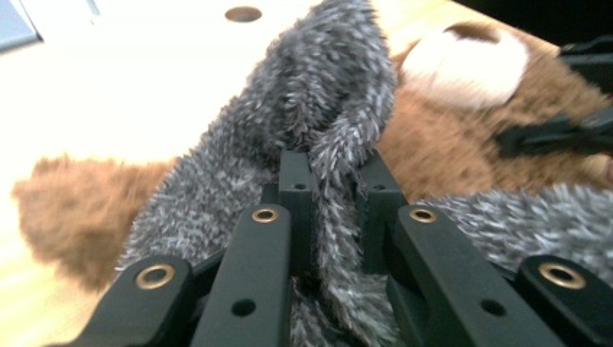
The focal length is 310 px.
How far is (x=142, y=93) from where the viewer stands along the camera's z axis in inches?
12.06

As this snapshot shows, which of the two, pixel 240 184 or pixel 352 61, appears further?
pixel 240 184

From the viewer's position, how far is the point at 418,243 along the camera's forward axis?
0.218ft

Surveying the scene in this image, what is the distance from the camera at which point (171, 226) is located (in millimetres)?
113

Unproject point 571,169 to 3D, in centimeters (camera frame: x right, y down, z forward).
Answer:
(15.6, -0.2, 18.3)

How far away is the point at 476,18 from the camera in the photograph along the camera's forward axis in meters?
0.409

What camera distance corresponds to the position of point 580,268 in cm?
6.1

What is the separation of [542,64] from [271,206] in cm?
19.0

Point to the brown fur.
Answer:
[441, 145]

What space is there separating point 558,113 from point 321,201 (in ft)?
0.538

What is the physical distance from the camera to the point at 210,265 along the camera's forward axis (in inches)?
2.89

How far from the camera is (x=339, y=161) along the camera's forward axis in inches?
3.71

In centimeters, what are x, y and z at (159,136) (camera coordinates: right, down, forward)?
(-12.8, -3.2, 27.2)

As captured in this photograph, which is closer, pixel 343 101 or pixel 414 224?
pixel 414 224

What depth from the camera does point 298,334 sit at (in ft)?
0.263

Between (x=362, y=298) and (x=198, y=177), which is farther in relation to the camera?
(x=198, y=177)

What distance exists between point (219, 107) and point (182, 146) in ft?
0.178
